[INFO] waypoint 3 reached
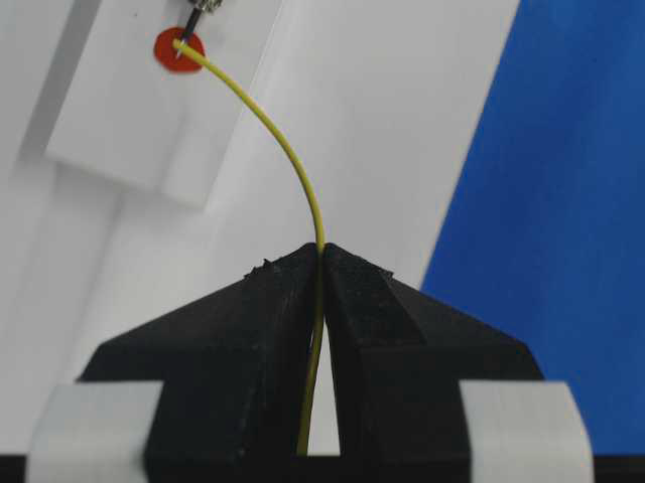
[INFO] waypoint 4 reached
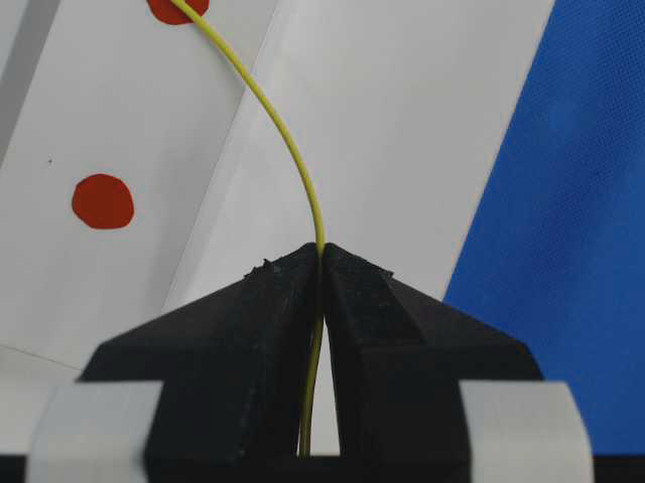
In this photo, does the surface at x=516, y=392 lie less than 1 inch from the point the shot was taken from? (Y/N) N.
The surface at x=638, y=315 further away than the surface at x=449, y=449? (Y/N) Y.
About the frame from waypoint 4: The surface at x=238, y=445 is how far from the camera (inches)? 2.4
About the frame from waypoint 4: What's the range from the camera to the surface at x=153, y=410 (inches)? 2.6
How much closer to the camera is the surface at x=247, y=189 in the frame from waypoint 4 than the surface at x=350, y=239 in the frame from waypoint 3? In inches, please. 1.5
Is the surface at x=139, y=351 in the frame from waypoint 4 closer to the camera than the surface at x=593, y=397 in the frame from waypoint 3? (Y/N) Y.
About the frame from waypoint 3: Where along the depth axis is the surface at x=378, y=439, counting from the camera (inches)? 2.5
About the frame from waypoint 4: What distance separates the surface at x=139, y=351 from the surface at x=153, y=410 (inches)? 0.4
